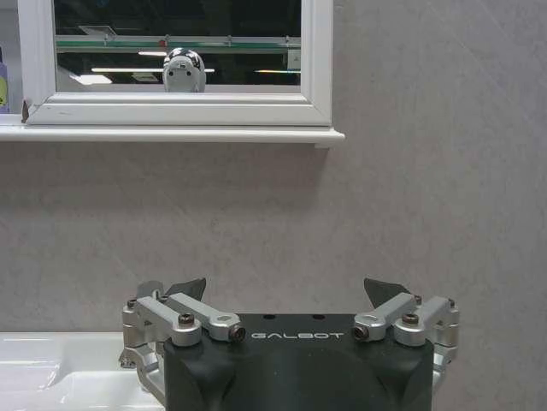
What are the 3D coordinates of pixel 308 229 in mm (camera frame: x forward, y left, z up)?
(644, -74, -41)

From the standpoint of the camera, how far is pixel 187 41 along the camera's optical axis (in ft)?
1.761

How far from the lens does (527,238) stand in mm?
652

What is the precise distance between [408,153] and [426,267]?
0.744 ft

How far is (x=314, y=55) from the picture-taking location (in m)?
0.504

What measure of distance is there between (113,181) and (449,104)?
654 mm

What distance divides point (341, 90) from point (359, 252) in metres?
0.310

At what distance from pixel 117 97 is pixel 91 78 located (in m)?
0.070

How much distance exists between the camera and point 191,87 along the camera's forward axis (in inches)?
21.25

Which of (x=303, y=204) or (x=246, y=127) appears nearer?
(x=246, y=127)

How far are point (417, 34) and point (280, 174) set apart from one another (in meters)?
0.364

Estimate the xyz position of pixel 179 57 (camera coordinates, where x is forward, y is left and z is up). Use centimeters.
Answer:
(53.6, 14.5, 24.2)

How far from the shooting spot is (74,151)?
0.625 meters

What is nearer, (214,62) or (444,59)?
(214,62)

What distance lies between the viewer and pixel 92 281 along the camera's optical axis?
2.124ft

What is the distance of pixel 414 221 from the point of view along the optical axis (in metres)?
0.647

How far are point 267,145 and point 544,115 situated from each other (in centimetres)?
53.1

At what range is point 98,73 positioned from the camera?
21.08 inches

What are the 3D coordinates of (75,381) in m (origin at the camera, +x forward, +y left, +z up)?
(0.604, 0.356, -0.319)

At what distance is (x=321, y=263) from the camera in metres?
0.651
